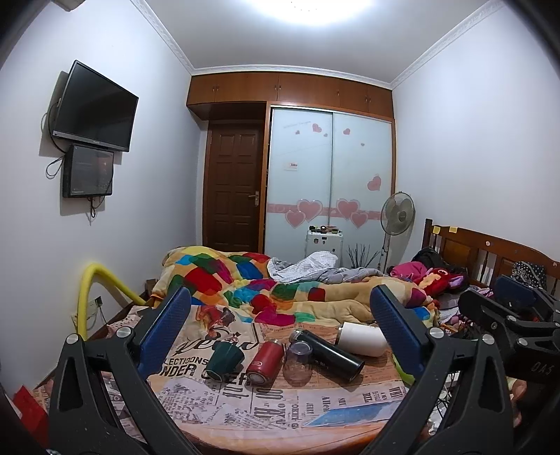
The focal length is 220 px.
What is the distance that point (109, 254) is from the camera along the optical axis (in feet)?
3.843

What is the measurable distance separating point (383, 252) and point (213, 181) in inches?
95.74

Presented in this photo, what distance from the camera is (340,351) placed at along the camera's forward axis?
1.433 ft

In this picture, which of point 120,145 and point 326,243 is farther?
point 326,243

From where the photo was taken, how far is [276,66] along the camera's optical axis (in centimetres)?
209.9

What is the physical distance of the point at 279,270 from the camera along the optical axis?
1283 millimetres

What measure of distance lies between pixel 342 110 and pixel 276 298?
2226 mm

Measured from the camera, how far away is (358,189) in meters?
2.356

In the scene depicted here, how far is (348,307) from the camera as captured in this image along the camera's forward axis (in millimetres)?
840

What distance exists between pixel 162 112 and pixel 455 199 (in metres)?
2.757

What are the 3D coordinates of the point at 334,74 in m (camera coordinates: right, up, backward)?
(0.659, 1.860, -2.114)

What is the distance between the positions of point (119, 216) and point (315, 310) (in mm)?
1508

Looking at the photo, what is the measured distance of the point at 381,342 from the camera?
1.471 feet

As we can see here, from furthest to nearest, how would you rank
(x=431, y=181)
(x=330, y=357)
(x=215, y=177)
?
(x=215, y=177) → (x=431, y=181) → (x=330, y=357)

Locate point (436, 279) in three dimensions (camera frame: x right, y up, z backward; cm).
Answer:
(91.4, -31.7, -99.6)

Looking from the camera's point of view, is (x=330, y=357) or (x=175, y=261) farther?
(x=175, y=261)

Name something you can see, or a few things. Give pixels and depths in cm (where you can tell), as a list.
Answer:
- blue card (353, 413)
- dark green cup (223, 360): 40.2 cm
- newspaper-print cloth (244, 406): 32.8 cm
- patchwork blanket (273, 290): 103.6 cm
- clear glass (298, 362)
- white cup (362, 339): 47.0 cm

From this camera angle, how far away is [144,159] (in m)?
1.572
